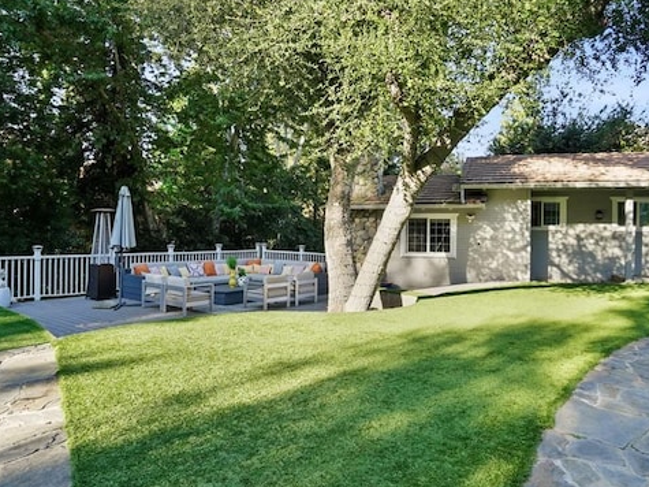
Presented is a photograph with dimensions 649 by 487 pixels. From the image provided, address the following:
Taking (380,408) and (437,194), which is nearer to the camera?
(380,408)

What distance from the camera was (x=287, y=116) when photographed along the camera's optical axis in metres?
13.0

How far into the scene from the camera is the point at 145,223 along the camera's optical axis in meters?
17.9

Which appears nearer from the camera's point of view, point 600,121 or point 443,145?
point 443,145

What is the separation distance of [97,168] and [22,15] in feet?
16.0

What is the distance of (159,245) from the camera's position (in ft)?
57.8

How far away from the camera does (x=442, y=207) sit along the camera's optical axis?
13.9 metres

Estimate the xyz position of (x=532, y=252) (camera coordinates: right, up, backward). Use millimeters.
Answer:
(6170, -262, -14213)

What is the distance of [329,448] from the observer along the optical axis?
339 cm

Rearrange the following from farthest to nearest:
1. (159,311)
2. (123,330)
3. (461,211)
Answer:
1. (461,211)
2. (159,311)
3. (123,330)

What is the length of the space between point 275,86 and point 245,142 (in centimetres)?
895

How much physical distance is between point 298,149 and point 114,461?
659 inches

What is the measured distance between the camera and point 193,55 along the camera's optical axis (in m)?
13.0

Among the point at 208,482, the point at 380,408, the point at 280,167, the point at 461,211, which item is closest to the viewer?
the point at 208,482

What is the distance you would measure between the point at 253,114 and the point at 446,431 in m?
12.9

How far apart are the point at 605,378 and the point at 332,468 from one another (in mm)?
3349

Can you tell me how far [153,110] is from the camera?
1692 cm

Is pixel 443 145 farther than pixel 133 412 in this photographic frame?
Yes

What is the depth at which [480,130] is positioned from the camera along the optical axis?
9.47m

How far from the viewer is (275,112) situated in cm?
1312

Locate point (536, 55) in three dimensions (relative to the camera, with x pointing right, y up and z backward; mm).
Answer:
(3343, 2963, -7503)

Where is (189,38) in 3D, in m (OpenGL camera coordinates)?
(-2.90, 4.42, -10.79)

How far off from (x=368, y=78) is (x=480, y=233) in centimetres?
787
